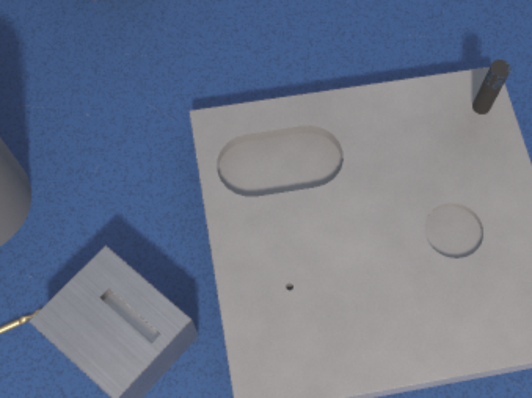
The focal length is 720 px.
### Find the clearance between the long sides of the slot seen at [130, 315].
0.7 cm

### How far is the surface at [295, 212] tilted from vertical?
90°

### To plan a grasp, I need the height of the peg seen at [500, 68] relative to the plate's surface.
4.1 cm

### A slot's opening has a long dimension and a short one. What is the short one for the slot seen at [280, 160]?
4.2 cm

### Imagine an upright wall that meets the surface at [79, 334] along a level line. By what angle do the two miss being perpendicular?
0°

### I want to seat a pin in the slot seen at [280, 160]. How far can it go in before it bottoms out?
0.9 cm

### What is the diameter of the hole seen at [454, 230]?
3.4 cm

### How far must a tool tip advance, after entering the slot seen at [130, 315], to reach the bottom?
0.7 cm

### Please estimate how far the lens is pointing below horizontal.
66°

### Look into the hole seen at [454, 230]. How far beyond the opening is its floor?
0.4 cm

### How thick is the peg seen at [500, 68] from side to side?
1.1 cm

